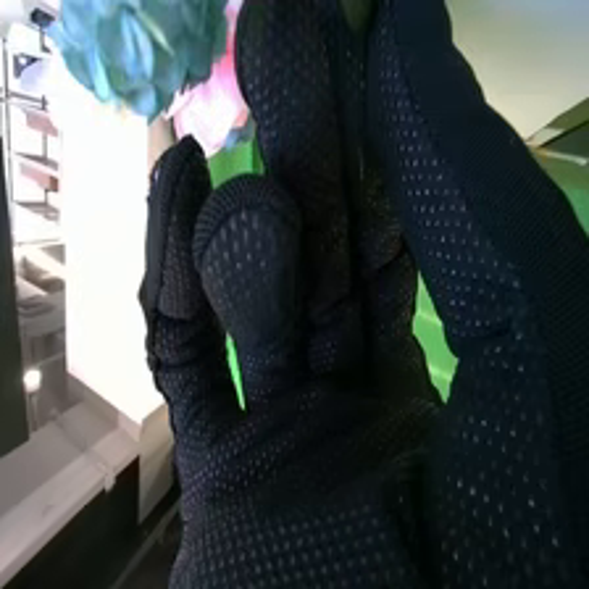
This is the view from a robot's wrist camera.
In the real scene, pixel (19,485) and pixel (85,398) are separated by 0.88m, point to point.
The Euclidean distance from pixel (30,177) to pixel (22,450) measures 2.14m.
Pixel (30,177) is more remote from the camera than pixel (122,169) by 0.92m.
